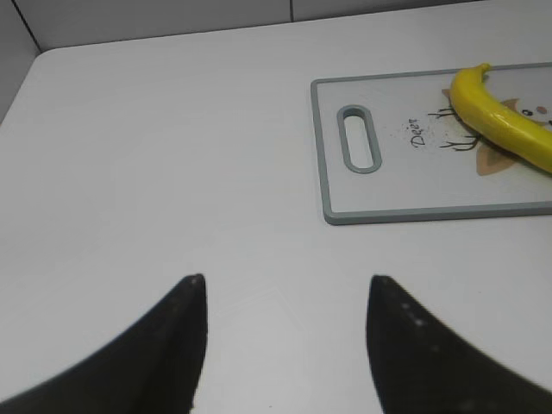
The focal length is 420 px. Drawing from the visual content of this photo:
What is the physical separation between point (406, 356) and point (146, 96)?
0.550 m

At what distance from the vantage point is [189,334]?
0.099 meters

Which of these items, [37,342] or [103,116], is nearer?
[37,342]

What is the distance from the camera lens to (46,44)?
2.204 ft

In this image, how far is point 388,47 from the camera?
59.8 centimetres

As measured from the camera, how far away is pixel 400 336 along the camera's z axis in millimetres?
93

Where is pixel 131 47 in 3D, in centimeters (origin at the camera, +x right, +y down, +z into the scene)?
(-22.6, -22.4, 65.2)

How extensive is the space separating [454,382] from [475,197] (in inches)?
15.11

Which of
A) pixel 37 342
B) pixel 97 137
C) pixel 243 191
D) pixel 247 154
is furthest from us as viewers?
pixel 97 137

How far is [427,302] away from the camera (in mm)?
358

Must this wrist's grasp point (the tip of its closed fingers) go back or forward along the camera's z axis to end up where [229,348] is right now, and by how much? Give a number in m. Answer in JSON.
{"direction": "forward", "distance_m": 0.226}

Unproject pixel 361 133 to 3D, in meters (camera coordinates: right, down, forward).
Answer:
(0.096, -0.071, 0.492)

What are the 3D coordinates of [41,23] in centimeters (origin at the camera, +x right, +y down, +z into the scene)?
(-35.9, -25.8, 64.6)

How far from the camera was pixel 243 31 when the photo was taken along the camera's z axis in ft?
2.157

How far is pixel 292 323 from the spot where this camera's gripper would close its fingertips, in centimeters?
24.8

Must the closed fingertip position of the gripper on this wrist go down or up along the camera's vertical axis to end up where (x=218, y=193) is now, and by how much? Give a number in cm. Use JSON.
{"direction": "up", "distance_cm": 3.3}

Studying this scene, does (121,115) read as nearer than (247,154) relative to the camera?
No

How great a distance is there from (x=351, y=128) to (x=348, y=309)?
0.225 meters

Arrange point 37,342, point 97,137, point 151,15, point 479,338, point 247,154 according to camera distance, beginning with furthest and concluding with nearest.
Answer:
point 151,15 → point 97,137 → point 247,154 → point 37,342 → point 479,338

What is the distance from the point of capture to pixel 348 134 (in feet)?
1.612

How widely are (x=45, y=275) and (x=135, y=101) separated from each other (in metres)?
0.260

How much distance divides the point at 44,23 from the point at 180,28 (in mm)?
202

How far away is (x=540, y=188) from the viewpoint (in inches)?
16.43

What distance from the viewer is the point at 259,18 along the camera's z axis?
2.164 ft

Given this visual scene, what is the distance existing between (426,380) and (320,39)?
60.8 centimetres

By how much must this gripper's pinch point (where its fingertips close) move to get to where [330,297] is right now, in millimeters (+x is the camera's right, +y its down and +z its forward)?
(42, 57, 247)
